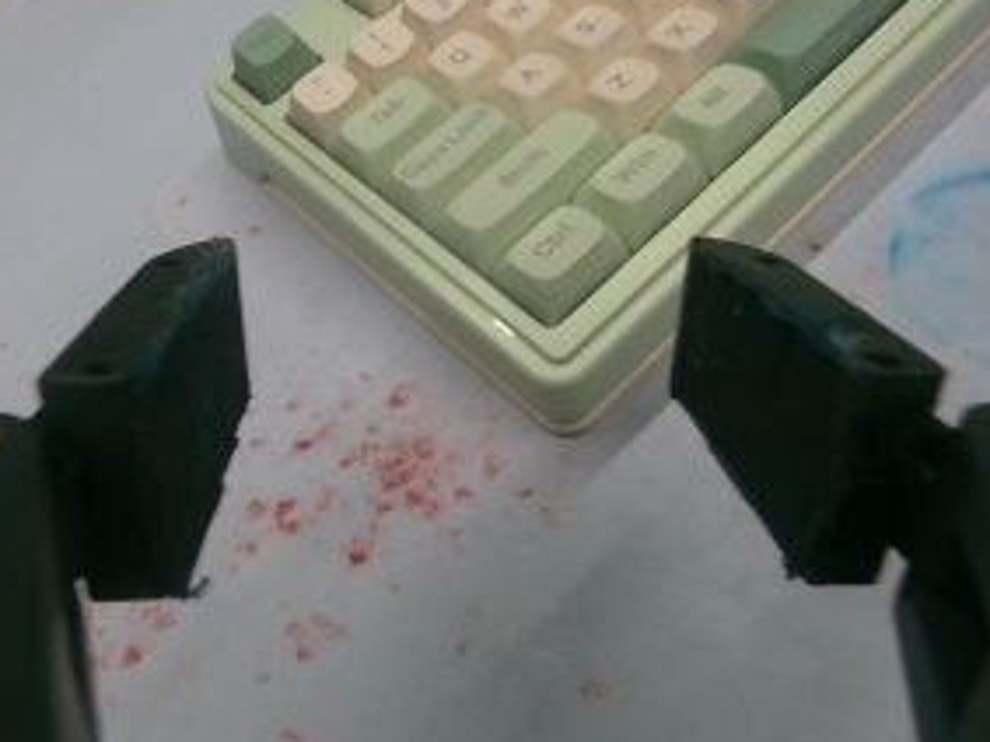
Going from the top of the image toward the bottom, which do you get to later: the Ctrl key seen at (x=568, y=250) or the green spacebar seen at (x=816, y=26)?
The Ctrl key

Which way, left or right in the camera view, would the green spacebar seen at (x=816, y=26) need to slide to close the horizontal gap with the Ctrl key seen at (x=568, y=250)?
Left

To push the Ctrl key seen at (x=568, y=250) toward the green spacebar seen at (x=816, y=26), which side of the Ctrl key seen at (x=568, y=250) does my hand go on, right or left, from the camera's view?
Left

